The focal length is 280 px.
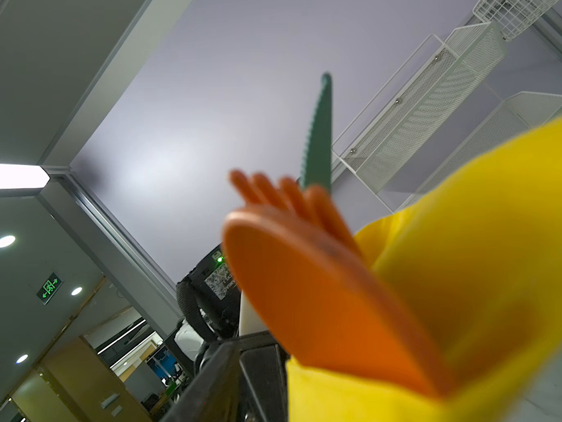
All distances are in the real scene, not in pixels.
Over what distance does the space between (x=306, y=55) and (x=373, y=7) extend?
17.8cm

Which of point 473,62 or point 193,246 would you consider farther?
point 193,246

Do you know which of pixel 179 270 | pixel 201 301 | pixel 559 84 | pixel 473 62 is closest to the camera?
pixel 201 301

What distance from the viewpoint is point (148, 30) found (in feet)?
3.014

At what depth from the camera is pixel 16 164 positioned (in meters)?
0.678

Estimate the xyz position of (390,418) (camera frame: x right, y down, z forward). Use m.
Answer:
(0.024, 0.042, 0.060)

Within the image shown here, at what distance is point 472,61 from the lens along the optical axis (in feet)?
1.424

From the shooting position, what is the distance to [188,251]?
0.761 metres

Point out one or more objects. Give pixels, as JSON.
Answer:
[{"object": "orange fork", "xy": [283, 195]}, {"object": "orange spoon", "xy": [305, 294]}]

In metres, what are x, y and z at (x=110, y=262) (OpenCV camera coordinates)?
(-0.551, 0.154, 0.982)

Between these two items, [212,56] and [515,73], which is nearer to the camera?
[515,73]

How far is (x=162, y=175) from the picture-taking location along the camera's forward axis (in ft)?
2.481

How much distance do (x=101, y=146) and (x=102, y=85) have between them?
0.324 metres

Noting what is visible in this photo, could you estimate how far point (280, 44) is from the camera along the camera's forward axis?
2.107 ft

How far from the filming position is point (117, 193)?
79.5cm

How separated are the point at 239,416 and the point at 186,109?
0.697m

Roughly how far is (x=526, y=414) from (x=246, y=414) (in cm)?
39.7

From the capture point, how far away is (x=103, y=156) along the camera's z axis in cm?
79.3
